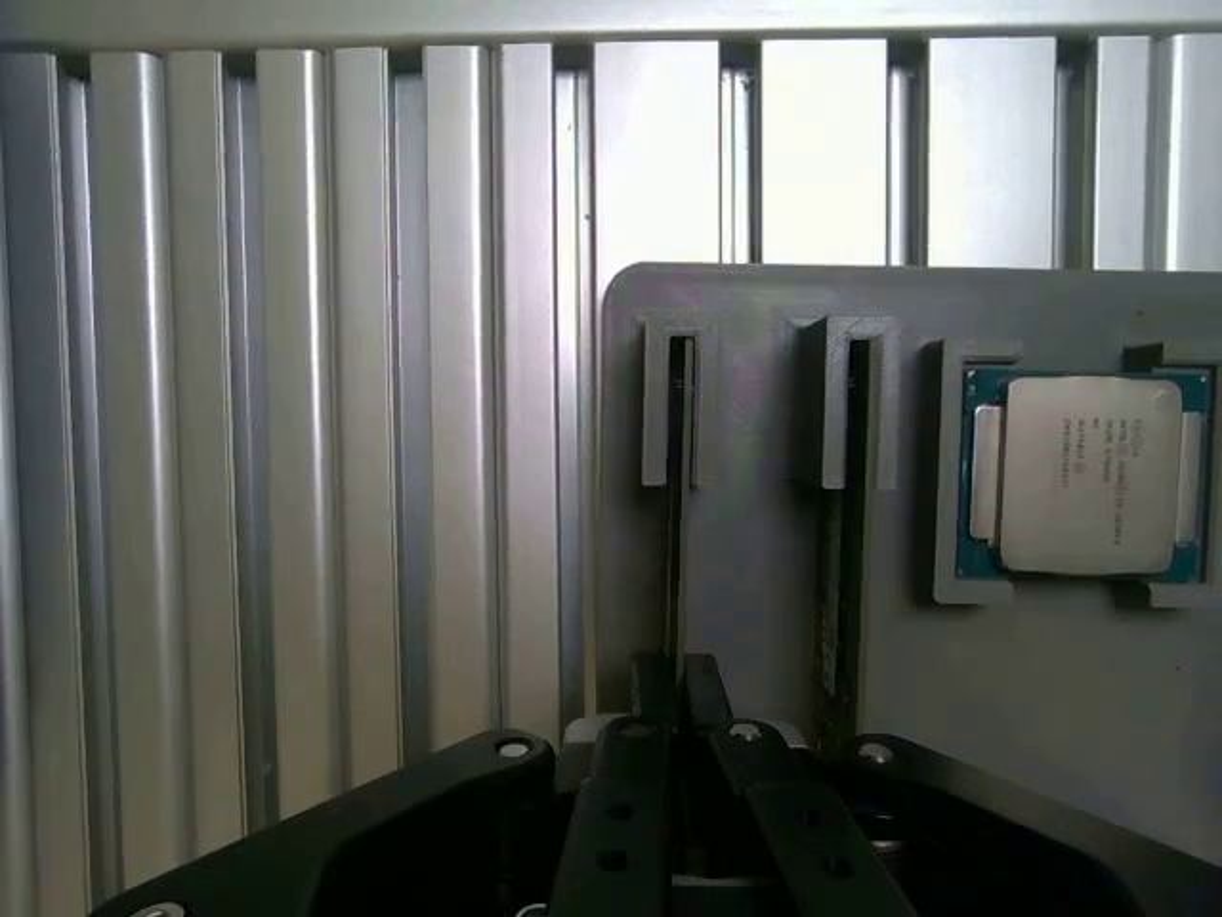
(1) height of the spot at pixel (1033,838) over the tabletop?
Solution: 98 mm.
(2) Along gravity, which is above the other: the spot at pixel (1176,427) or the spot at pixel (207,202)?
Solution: The spot at pixel (1176,427).
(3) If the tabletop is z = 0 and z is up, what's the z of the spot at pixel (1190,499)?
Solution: 20 mm.
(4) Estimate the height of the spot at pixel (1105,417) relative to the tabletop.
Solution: 22 mm.
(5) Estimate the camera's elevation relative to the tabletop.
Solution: 181 mm.
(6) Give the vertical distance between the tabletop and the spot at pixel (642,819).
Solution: 97 mm.
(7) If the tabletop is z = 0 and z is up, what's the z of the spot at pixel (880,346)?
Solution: 32 mm.
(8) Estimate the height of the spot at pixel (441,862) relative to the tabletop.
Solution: 90 mm.
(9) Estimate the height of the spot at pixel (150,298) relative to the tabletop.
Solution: 0 mm.
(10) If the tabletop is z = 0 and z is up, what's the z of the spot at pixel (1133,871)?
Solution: 106 mm.
